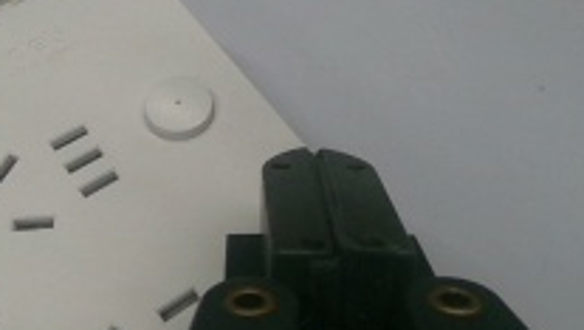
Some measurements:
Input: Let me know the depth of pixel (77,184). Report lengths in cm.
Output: Looking through the camera, pixel (77,184) is about 11.4 cm away.
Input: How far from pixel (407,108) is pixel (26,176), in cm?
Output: distance from pixel (26,176) to pixel (407,108) is roughly 10.1 cm
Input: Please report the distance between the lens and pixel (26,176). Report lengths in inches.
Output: From where the picture was taken, pixel (26,176) is about 4.5 in away.
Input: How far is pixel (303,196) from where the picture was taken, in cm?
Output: The range from the camera to pixel (303,196) is 8.8 cm.
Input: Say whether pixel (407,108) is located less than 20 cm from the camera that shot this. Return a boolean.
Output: True
